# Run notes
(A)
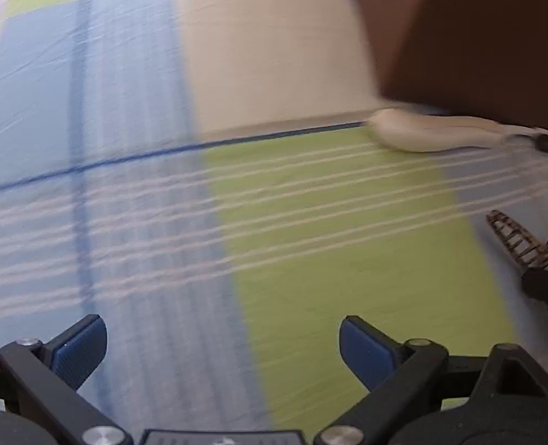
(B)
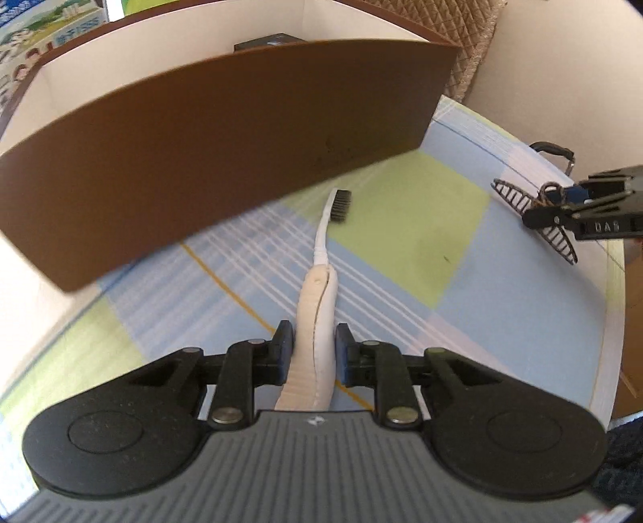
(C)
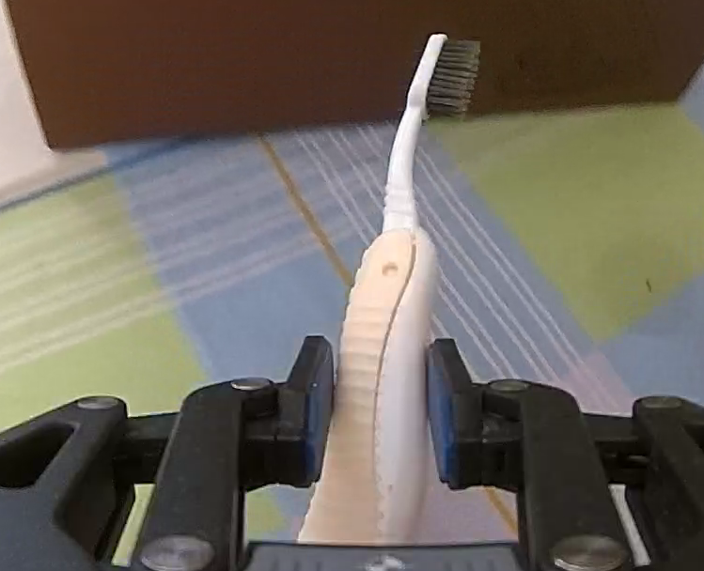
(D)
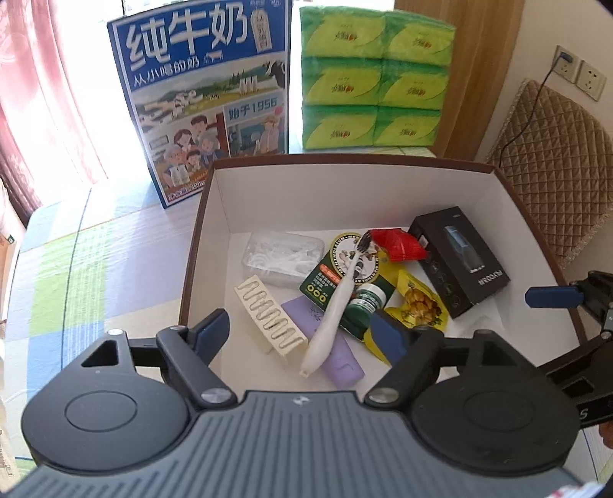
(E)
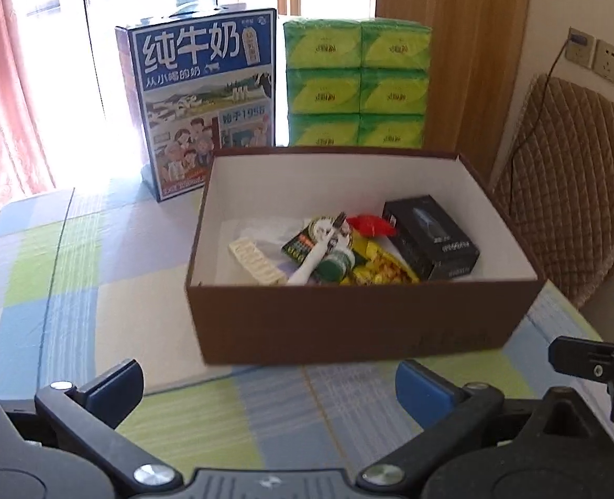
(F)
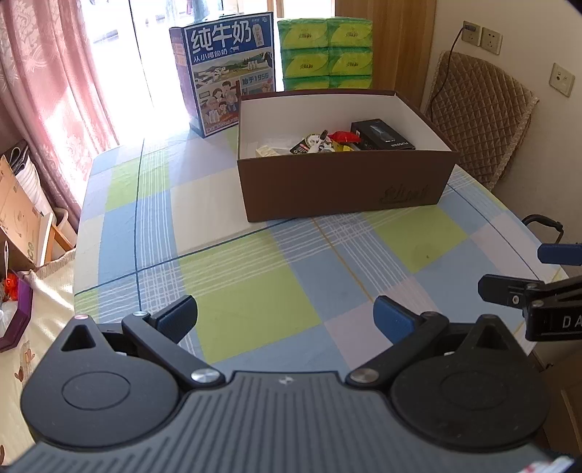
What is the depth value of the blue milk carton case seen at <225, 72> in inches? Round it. 21
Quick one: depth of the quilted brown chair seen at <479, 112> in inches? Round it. 28
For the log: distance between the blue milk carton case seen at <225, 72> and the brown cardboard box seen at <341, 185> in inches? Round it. 16
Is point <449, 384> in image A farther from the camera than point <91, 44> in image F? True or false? False.
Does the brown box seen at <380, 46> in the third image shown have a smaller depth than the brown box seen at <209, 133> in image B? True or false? False.
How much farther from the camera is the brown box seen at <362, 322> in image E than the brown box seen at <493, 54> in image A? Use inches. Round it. 5
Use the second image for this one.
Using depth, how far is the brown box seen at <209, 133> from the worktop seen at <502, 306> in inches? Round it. 9
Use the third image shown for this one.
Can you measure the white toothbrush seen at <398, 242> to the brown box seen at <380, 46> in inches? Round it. 6
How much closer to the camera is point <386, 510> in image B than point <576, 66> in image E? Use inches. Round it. 27
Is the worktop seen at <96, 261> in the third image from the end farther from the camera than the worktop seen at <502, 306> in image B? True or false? True.
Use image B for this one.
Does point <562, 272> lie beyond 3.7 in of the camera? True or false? True.
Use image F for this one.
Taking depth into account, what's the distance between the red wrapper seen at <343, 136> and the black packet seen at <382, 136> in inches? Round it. 3
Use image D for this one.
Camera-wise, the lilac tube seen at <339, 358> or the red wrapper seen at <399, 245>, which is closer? lilac tube
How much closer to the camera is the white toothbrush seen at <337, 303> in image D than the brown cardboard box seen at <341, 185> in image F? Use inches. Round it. 5
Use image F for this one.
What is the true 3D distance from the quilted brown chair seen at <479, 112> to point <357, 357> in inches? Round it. 37
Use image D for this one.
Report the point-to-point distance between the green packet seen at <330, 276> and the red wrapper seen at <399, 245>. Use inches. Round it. 4
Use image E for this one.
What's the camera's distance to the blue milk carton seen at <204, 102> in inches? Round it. 21
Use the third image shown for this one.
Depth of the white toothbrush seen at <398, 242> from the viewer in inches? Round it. 7
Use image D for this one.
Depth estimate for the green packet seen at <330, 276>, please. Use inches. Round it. 12
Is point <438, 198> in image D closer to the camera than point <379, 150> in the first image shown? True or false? False.
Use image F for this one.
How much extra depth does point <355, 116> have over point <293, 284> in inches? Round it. 8
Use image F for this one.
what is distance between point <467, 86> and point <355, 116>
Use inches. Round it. 24
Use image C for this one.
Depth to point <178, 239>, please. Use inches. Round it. 11
